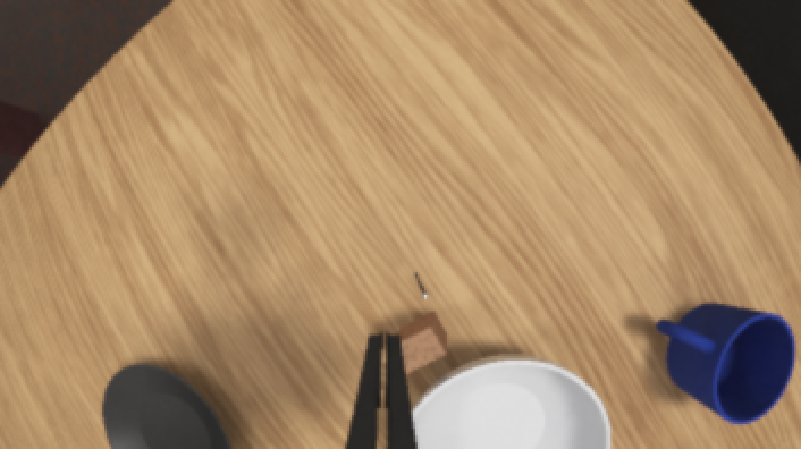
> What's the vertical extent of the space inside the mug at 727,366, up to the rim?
69 millimeters
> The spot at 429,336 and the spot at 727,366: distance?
269 millimeters
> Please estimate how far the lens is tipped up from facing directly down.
6°
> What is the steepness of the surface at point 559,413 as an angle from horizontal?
40°
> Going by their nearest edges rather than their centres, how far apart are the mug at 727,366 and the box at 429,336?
154 millimeters
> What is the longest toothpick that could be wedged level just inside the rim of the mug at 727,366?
75 millimeters
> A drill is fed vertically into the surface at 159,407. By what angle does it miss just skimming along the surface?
89°
